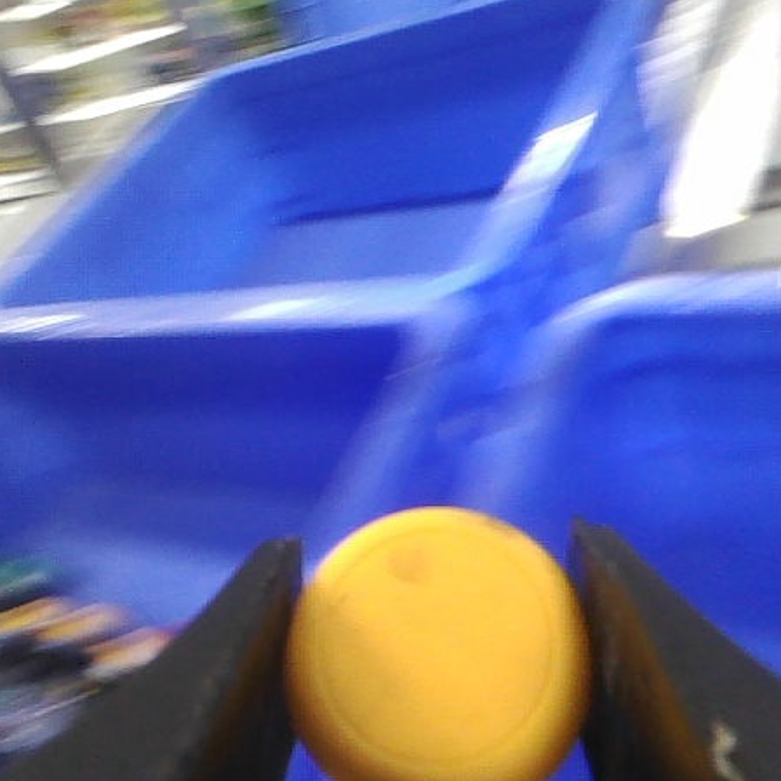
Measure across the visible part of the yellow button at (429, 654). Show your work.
Real size ≈ 3.5 cm
Opposite edges: (287, 654), (587, 654)
Apparent size = 587 − 287 = 300 px
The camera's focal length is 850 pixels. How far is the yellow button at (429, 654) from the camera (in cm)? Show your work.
Distance from the camera = focal length × real size ÷ apparent size = 850 × 3.5 ÷ 300 = 9.9 cm
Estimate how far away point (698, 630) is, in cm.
8.7
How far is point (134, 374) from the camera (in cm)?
51.9
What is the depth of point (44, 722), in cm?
43.2
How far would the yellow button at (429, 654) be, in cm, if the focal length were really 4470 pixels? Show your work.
Distance from the camera = focal length × real size ÷ apparent size = 4470 × 3.5 ÷ 300 = 52.1 cm
